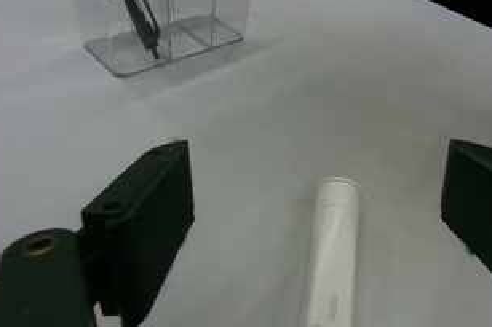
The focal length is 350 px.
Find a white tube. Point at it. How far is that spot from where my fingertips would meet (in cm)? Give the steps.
Where the fingertips would meet: pixel (322, 155), depth: about 11.2 cm
White tube: pixel (329, 281), depth: about 14.7 cm
Forward = object depth - fingertip depth = 14.7 - 11.2 = 3.5 cm
Right of the fingertips: about 0.7 cm
Down from the fingertips: about 5.6 cm
Straight-line distance = sqrt(forward^2 + right^2 + down^2) = sqrt(3.5^2 + 0.7^2 + 5.6^2) = 6.6 cm
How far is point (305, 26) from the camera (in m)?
0.380
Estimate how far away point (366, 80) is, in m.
0.319
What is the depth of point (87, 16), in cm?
24.4
